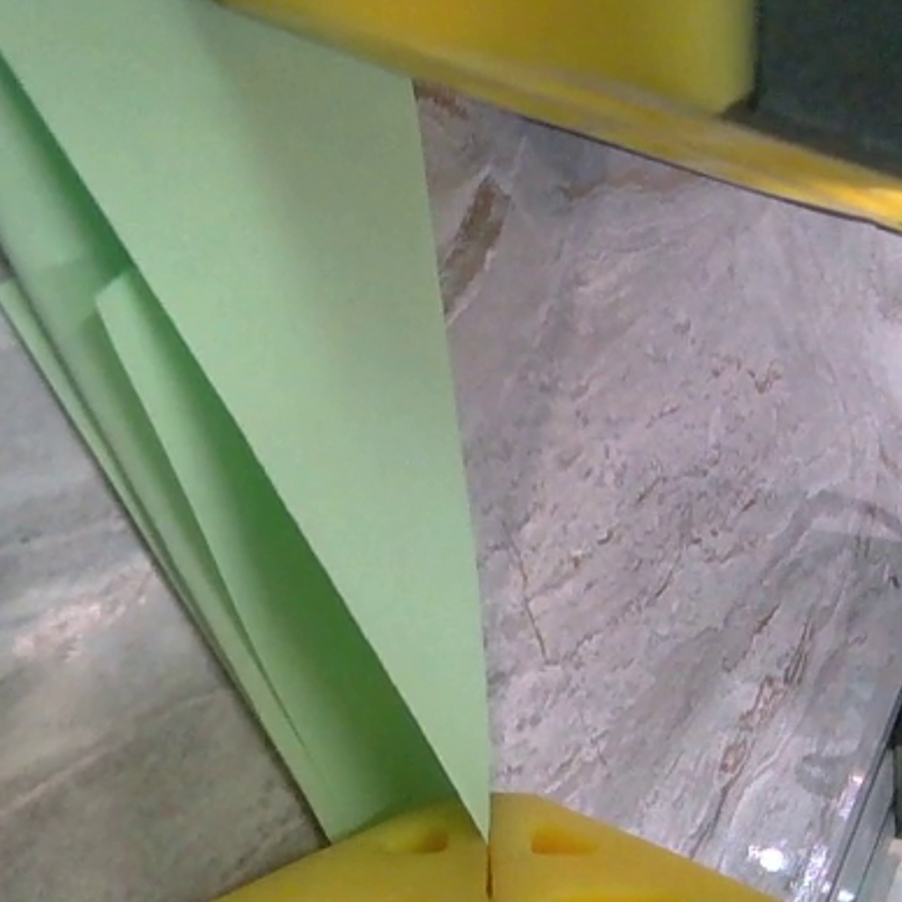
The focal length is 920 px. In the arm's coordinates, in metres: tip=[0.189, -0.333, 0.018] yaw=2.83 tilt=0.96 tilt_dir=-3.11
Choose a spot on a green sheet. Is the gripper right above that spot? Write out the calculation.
Green sheet: at (196, 184)
Going straight down, the gripper lands at: (428, 827)
Error right in the picture ≈ -0.027 m
Error up in the picture ≈ 0.062 m
Picture right, in the arm's axes = (cos(yaw), sin(yaw)) = (cos(2.83), sin(2.83)) = (-0.952, 0.307)
Picture up, in the arm's axes = (-sin(yaw), cos(yaw)) = (-0.307, -0.952)
Move = error right · picture right + error up · picture up = -0.027 · (-0.952, 0.307) + 0.062 · (-0.307, -0.952) = (0.007, -0.067) m
New position = tip + move = (0.189, -0.333) + (0.007, -0.067) = (0.196, -0.400) m
Length of the move = √(0.007² + (-0.067)²) = 0.067 m
Lined up (within 0.02 m)? 0.067 ≥ 0.02, so no
